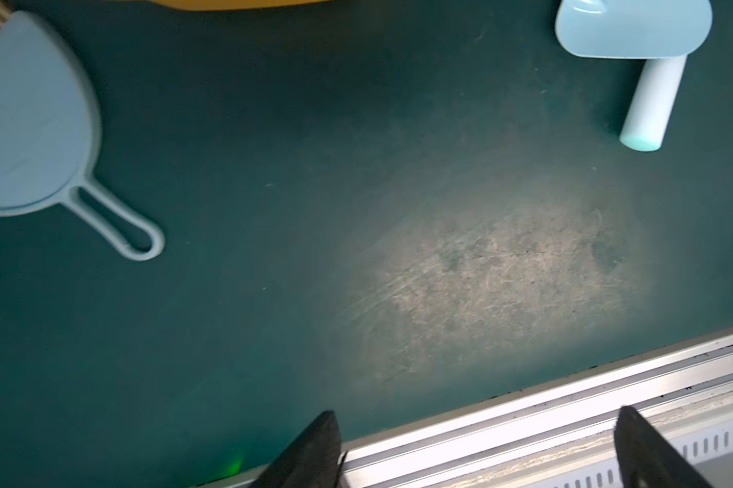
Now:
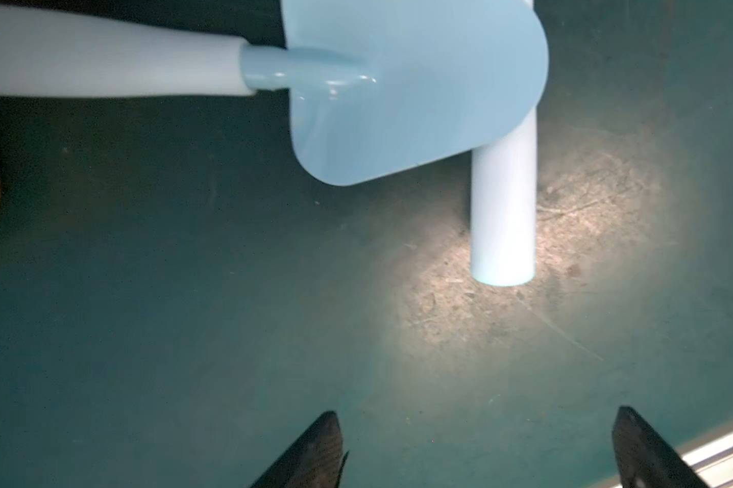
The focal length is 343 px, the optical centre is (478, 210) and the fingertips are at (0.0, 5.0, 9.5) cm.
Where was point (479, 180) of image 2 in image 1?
[645, 80]
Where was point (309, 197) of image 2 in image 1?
[532, 64]
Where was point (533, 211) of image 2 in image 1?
[670, 107]
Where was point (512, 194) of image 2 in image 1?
[664, 92]
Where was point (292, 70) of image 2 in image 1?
out of view
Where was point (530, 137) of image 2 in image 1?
[681, 67]
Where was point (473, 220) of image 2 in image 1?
[633, 104]
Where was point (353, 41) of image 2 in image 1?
out of view
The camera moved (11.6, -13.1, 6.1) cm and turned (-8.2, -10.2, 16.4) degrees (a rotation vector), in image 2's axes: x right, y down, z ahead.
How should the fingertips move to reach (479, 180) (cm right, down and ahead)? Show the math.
Match in image 1: (645, 80)
Lens distortion: small
Corrected for the turn = (645, 80) rotated by (8.2, 10.2, -16.4) degrees = (684, -59)
Disparity in y = -59 - 180 = -239 px
Pixels from centre = -59 - 210 = -269 px
Depth = (focal length * move down - pixels from centre * move ahead) / disparity = (343 * (-13.1) - (-269) * 6.1) / (-239) = (-4493.3 - (-1640.9)) / (-239) = -2852.4 / (-239) = 11.9 cm
Right of the camera = (x - centre x) * depth / focal length = (479 - 478) * 11.9 / 343 = 0.0 cm
Down from the camera = (y - centre y) * depth / focal length = (180 - 210) * 11.9 / 343 = -1.0 cm
From the fingertips = (right, down, depth) - fingertips = (0.0, -1.0, 11.9) - (0.0, 5.0, 9.5) = (0.0, -6.0, 2.4) cm
Would the fingertips close on that exact spot? no
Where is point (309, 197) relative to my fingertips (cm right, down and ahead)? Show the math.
Match in image 1: (532, 64)
Lens distortion: small
Corrected for the turn = (532, 64) rotated by (8.2, 10.2, -16.4) degrees = (546, -24)
Disparity in x = 546 - 309 = 237 px
Pixels from centre = 546 - 478 = 68 px
Depth = (focal length * move right - pixels from centre * move ahead) / disparity = (343 * 11.6 - 68 * 6.1) / 237 = (3978.8 - 414.8) / 237 = 3564 / 237 = 15.0 cm
Right of the camera = (x - centre x) * depth / focal length = (309 - 478) * 15.0 / 343 = -7.4 cm
Down from the camera = (y - centre y) * depth / focal length = (197 - 210) * 15.0 / 343 = -0.6 cm
From the fingertips = (right, down, depth) - fingertips = (-7.4, -0.6, 15.0) - (0.0, 5.0, 9.5) = (-7.4, -5.6, 5.5) cm
Would the fingertips close on that exact spot? no
